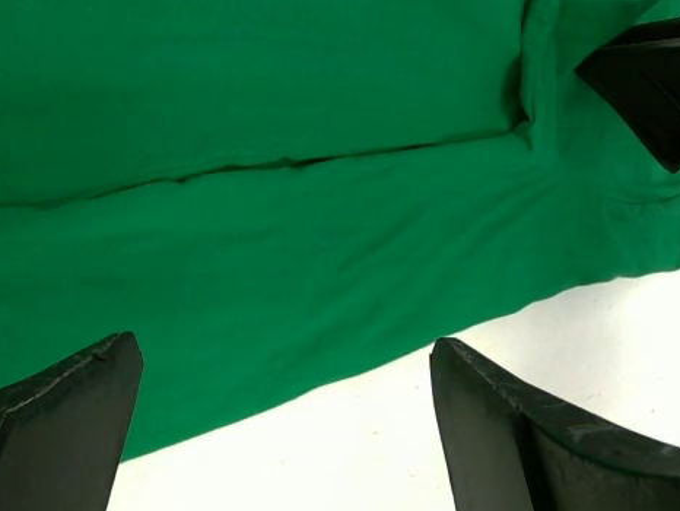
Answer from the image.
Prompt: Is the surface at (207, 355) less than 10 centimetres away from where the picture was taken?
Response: no

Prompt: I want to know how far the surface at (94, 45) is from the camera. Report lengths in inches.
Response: 7.6

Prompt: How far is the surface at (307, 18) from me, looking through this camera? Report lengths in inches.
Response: 9.4

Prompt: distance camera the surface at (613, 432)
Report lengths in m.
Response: 0.086

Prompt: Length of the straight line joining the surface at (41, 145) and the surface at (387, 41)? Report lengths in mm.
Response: 155

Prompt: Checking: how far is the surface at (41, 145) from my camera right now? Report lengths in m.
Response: 0.193

